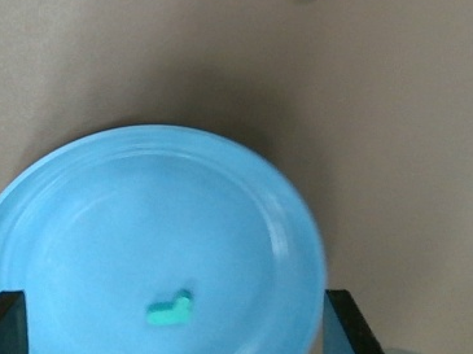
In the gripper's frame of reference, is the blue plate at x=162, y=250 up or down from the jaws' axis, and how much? Down: 2.9cm.
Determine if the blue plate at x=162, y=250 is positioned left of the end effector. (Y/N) Y.
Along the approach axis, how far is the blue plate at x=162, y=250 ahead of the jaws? 12.1cm.
